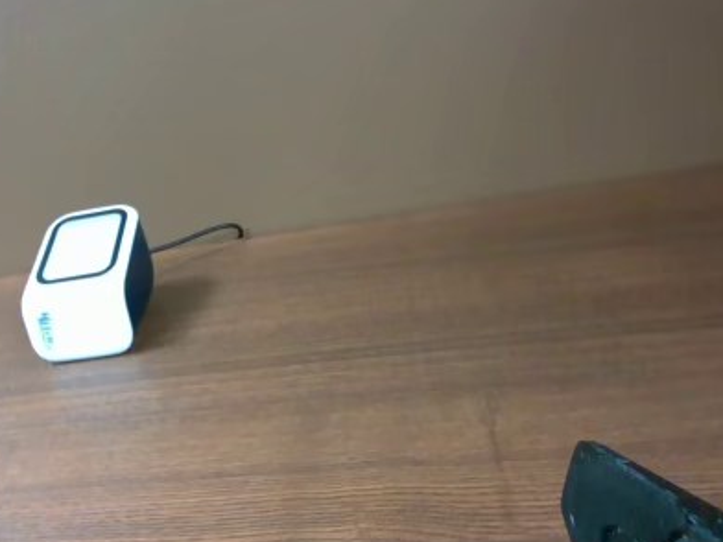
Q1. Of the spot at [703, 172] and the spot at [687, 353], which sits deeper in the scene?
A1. the spot at [703, 172]

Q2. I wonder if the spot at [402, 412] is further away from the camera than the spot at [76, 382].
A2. no

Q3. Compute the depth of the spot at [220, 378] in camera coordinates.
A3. roughly 16.7 in

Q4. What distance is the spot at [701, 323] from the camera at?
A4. roughly 16.2 in

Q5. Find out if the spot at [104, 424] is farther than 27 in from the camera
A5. no

